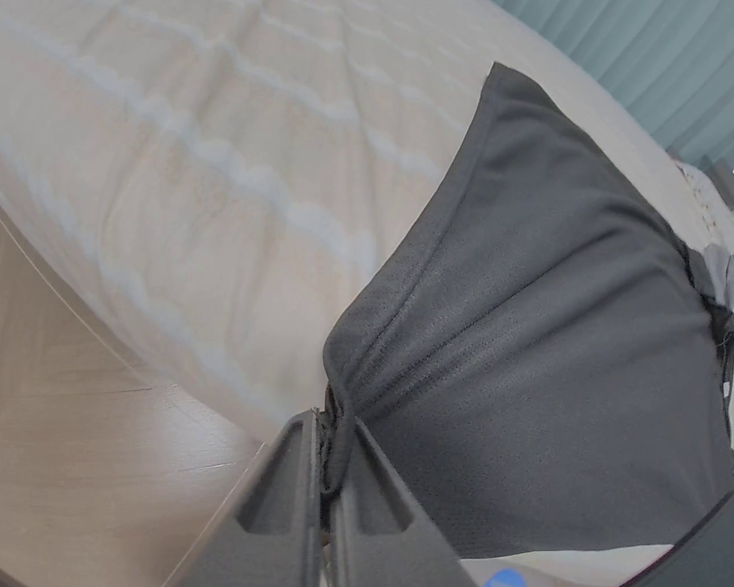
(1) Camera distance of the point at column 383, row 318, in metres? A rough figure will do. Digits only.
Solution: 0.11
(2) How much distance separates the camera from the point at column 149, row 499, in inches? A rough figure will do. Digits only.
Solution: 13
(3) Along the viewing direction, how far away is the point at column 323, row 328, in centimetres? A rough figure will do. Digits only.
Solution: 12
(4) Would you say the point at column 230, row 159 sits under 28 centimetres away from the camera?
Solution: Yes
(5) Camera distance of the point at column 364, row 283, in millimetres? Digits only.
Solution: 126
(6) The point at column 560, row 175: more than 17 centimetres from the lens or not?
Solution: Yes
